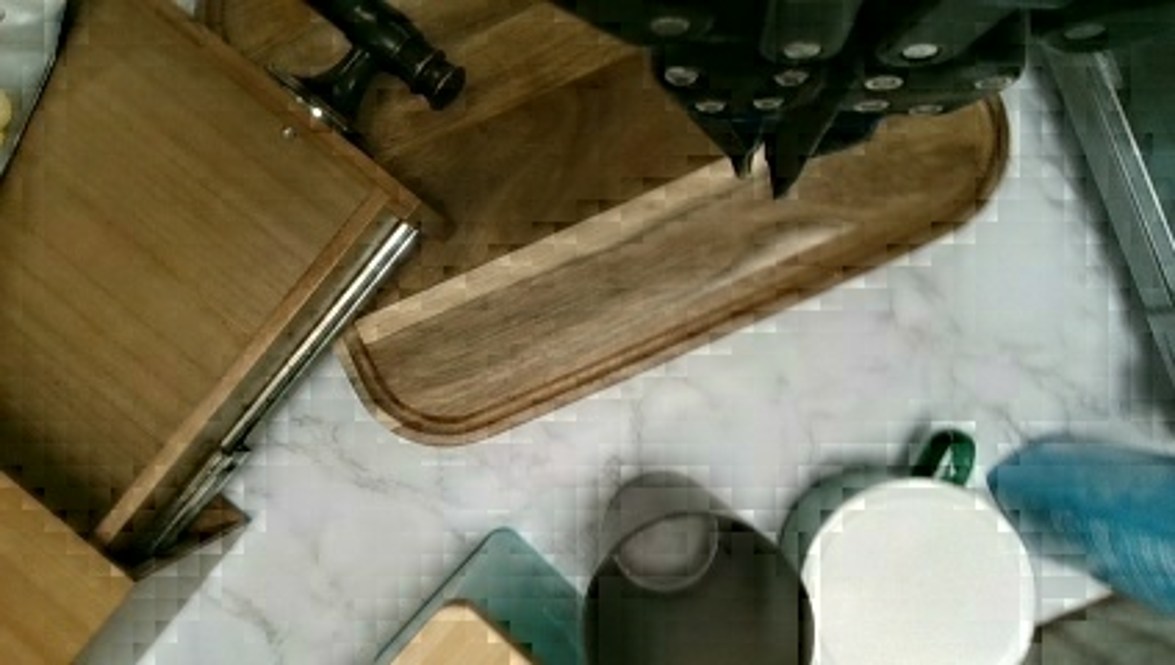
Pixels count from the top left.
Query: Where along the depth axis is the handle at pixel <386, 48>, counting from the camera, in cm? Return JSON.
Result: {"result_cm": 41}
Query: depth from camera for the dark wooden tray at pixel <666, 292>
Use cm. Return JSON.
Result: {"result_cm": 48}
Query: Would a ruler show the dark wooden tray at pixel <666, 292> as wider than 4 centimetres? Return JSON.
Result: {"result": true}
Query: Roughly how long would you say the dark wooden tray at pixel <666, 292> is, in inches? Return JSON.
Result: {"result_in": 16}
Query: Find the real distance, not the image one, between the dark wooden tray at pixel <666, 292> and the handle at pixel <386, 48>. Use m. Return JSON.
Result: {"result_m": 0.19}
